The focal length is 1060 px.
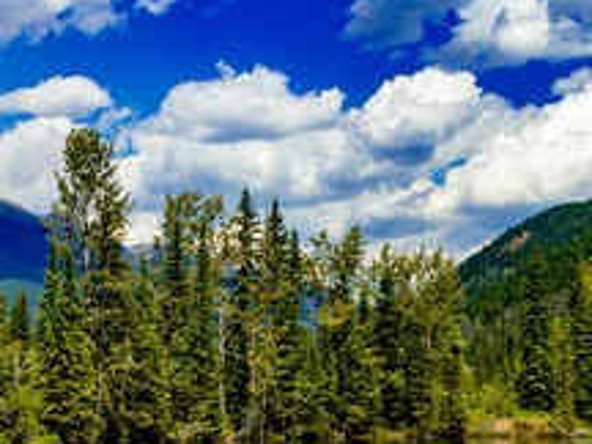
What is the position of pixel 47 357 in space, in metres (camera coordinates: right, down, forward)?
(-17.32, 9.48, 72.92)

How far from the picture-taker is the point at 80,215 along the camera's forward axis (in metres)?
76.0

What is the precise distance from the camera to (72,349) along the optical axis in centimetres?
7220

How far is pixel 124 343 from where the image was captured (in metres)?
74.2

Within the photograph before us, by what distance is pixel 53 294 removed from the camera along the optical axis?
74140mm

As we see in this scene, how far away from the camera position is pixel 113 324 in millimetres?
74743

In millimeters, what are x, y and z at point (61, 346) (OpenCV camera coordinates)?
(-16247, 8660, 72495)

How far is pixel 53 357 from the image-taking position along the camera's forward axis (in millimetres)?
72811

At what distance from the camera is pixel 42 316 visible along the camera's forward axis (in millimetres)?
76885

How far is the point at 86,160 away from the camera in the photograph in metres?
75.0

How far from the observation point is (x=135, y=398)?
75715 mm
